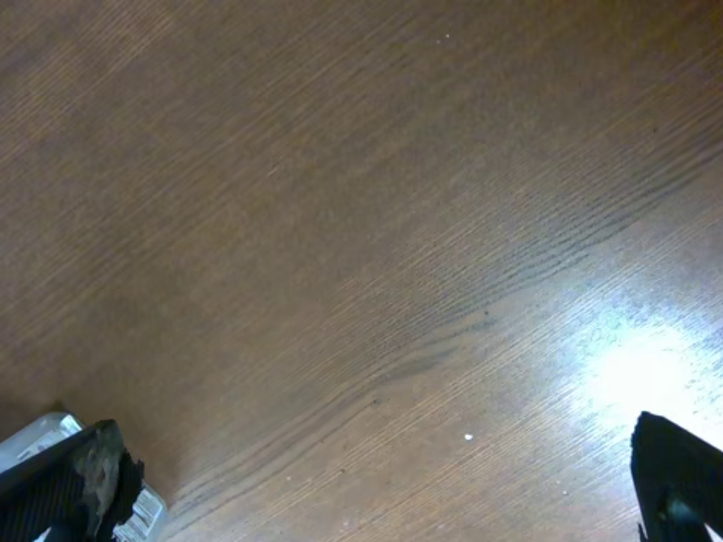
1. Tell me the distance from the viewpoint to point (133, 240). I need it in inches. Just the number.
12.6
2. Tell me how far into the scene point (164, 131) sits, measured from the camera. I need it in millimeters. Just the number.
310
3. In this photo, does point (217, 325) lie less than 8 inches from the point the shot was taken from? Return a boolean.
false
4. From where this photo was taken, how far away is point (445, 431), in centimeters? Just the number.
34.7
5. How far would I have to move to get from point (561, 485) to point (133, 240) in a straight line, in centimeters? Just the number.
34.7
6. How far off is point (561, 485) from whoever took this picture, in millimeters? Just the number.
356
